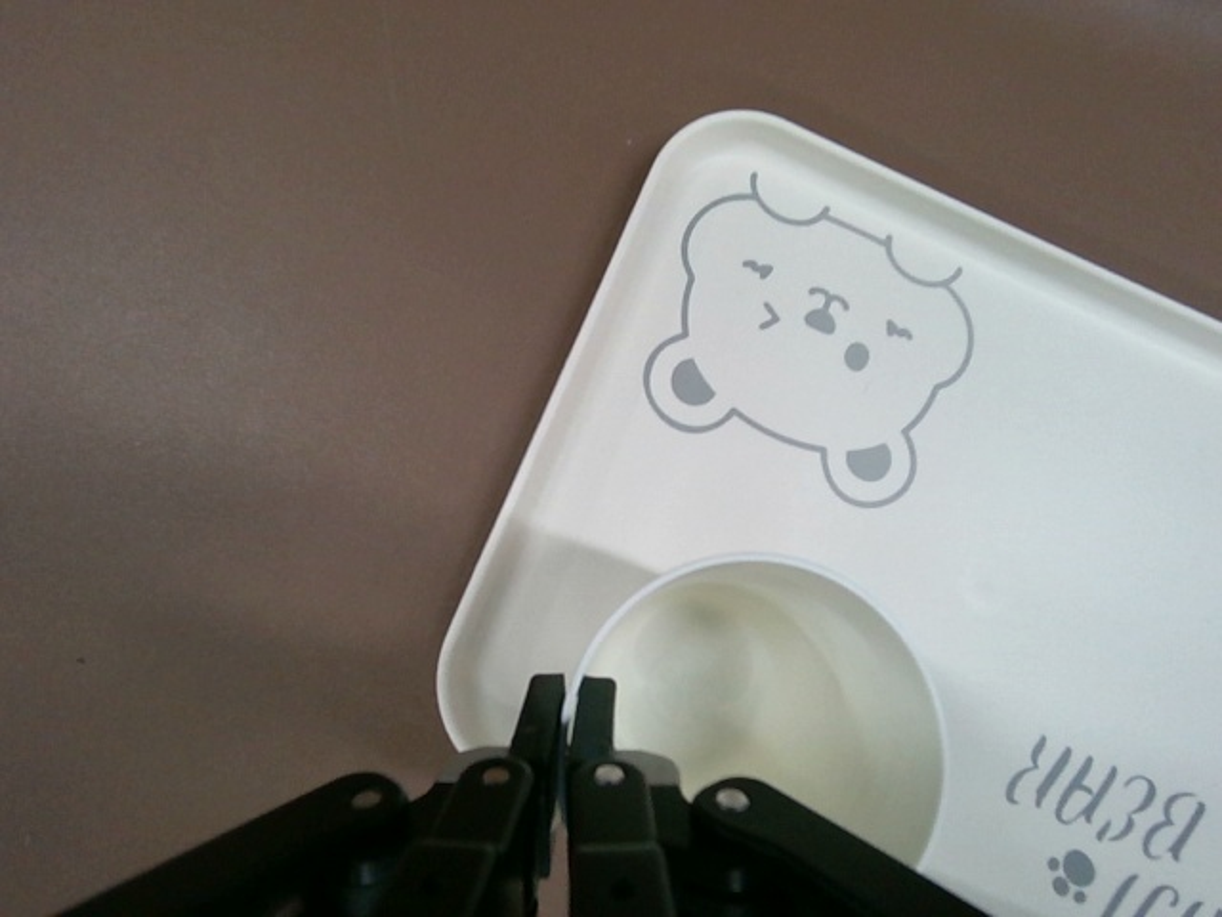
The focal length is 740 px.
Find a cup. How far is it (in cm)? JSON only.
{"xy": [764, 669], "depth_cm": 21.0}
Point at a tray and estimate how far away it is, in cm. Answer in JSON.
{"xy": [1068, 480], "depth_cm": 24.5}
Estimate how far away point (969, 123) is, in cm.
26.0
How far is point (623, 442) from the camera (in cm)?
23.0
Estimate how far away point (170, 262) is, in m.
0.226
